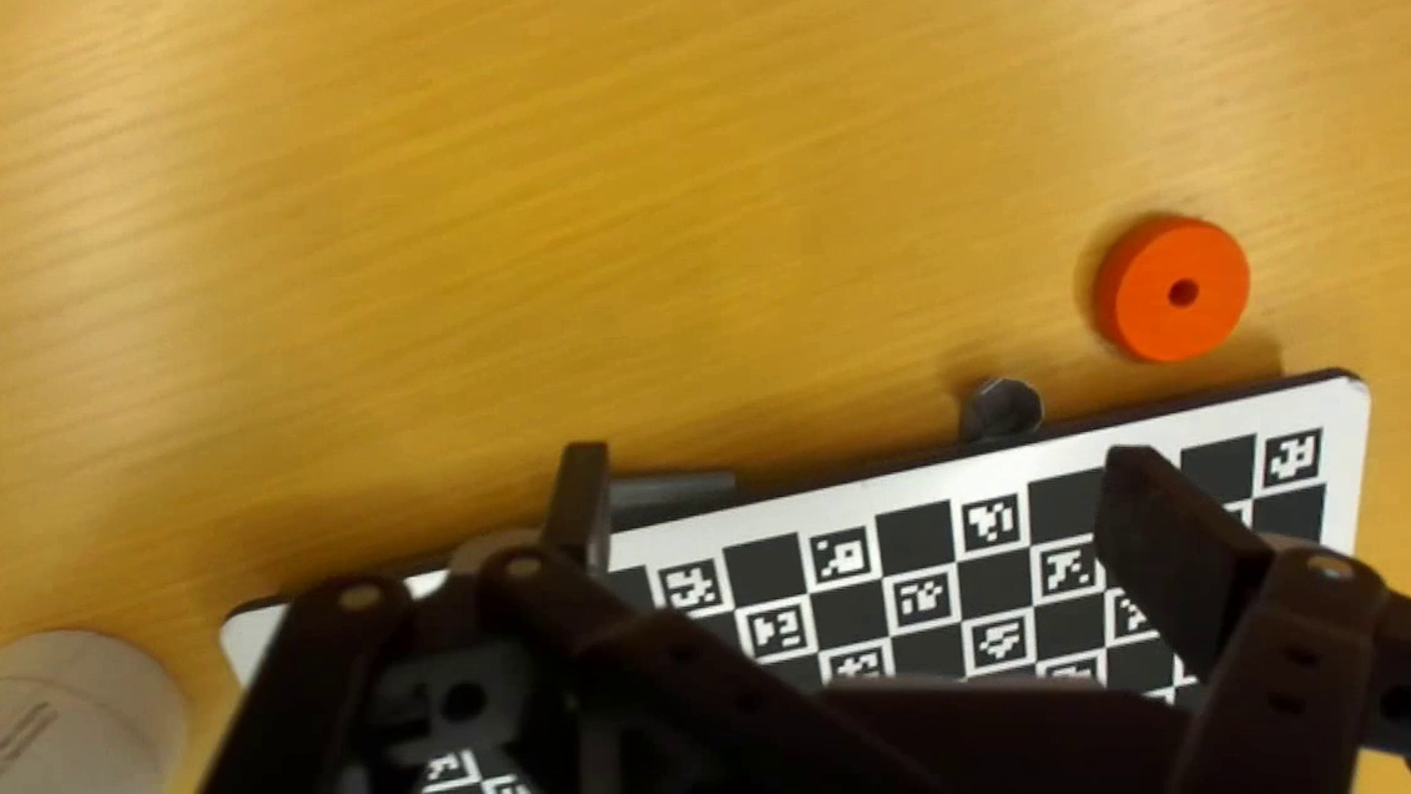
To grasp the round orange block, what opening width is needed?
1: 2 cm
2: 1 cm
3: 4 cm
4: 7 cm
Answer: 3
